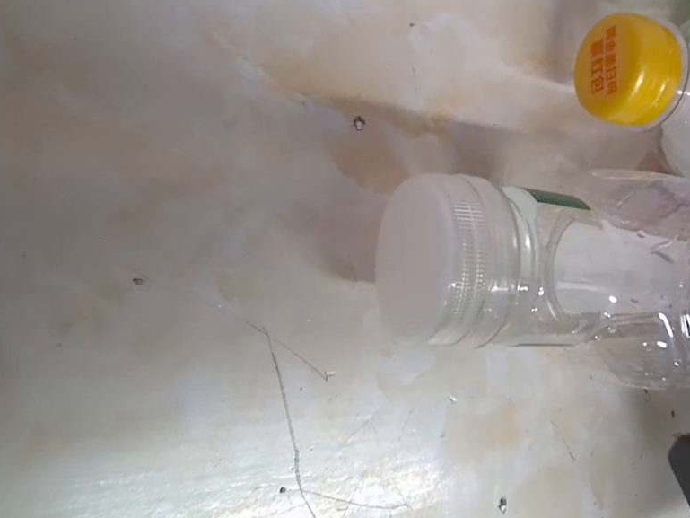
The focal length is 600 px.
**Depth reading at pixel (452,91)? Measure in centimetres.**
17.9

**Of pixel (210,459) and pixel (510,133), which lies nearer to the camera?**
pixel (210,459)

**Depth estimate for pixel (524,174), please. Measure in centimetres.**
19.2

